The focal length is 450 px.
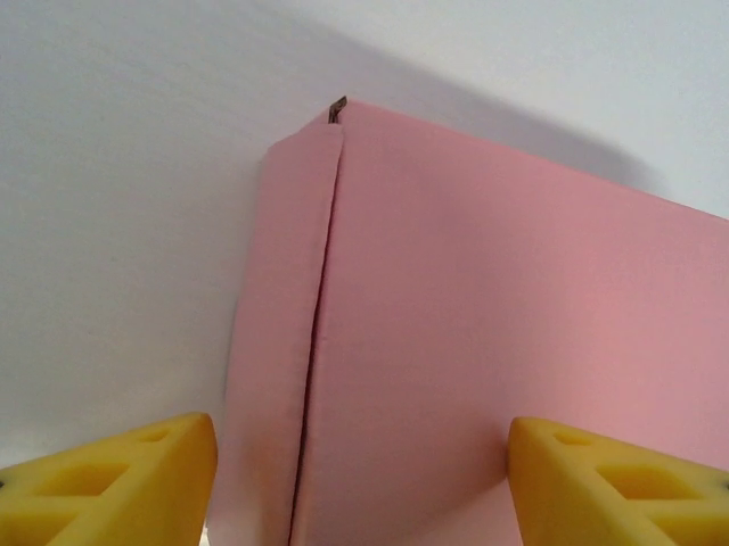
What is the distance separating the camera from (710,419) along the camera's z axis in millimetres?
122

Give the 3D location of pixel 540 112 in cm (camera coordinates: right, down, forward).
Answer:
(6.3, -5.7, 15.7)

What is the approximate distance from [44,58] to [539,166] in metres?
0.11

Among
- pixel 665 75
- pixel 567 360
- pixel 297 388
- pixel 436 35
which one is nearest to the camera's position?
pixel 297 388

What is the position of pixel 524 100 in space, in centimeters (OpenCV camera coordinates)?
(5.6, -5.9, 15.3)

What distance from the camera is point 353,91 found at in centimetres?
12.5

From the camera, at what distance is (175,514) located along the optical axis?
7.6 cm

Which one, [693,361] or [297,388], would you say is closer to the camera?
[297,388]

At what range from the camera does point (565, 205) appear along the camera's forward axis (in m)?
0.11

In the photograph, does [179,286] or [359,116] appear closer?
[359,116]

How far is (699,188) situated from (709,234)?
10.1 cm

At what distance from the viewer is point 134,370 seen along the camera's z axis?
0.11 m

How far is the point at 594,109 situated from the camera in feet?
0.55

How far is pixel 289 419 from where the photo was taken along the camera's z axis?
8.1 cm

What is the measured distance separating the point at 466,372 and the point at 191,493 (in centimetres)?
5.8

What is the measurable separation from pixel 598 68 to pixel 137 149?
0.535 feet

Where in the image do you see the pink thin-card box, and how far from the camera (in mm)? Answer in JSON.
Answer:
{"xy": [490, 342], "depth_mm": 95}

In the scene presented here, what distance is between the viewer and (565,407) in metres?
0.10
